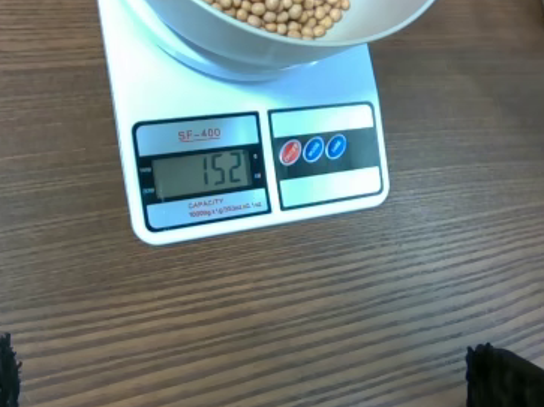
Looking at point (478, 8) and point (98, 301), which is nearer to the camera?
point (98, 301)

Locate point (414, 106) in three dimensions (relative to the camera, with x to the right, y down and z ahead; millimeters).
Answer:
(95, -64, 326)

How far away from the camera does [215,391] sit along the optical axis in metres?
0.258

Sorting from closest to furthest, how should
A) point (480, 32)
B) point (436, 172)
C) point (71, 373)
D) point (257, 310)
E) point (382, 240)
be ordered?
1. point (71, 373)
2. point (257, 310)
3. point (382, 240)
4. point (436, 172)
5. point (480, 32)

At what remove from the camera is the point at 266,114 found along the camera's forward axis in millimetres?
264

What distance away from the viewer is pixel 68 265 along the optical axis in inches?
9.44

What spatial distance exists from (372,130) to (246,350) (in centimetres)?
14.5

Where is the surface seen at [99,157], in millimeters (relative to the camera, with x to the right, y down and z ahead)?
(-90, -24, 251)

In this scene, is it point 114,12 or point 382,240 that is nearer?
point 114,12

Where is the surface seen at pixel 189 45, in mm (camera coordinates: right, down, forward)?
(-40, -76, 230)

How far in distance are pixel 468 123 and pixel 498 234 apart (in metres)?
0.079

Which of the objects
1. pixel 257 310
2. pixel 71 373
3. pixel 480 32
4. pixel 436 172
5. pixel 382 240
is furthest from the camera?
pixel 480 32

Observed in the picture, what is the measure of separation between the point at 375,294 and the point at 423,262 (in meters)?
0.041

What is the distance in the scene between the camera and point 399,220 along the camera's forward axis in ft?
1.020

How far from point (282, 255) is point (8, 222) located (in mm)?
144

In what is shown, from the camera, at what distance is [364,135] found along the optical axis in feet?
0.943

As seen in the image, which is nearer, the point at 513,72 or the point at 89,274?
the point at 89,274

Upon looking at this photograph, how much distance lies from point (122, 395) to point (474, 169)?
26.3 centimetres

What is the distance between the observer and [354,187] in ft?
0.934

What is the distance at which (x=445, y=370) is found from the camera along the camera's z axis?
0.310 metres

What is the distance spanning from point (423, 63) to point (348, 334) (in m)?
0.188

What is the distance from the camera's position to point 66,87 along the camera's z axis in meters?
0.250

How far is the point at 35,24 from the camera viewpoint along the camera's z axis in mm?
248
